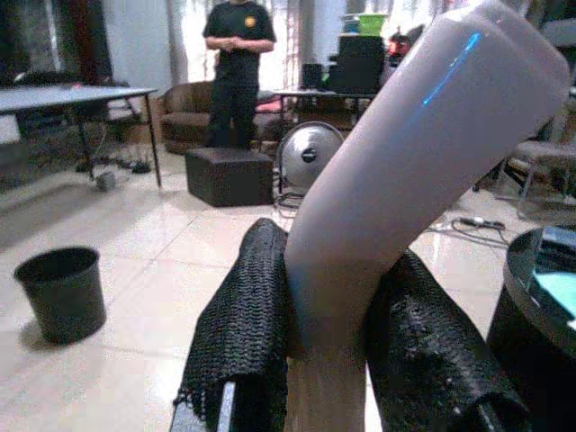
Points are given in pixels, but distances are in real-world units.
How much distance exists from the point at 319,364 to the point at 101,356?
1.21m

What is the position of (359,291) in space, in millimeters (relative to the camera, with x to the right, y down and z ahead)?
(14, 15, 68)

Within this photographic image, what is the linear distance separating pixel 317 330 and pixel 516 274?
3.112 ft

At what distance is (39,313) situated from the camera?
1.08 m

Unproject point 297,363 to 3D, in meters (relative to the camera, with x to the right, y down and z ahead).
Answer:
(0.002, 0.033, 0.079)

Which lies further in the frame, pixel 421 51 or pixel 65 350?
pixel 65 350

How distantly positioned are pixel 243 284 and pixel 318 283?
14mm

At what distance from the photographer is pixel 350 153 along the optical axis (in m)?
0.07

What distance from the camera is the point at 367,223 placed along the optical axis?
0.06 meters

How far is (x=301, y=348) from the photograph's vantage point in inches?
3.05

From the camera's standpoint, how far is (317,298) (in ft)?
0.23

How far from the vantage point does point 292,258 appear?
7.3 centimetres

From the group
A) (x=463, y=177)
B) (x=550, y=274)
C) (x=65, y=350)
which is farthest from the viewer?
(x=65, y=350)

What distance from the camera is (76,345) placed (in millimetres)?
1117

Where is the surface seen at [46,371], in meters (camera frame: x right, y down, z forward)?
(-0.677, 0.448, 1.028)

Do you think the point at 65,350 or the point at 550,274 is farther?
the point at 65,350

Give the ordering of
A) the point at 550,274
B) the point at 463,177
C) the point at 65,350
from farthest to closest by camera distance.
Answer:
the point at 65,350
the point at 550,274
the point at 463,177

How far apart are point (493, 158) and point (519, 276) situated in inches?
36.89

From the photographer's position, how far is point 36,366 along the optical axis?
1043mm

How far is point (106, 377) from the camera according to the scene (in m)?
1.01

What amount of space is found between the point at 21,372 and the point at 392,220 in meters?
1.31

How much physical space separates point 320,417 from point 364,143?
0.07m
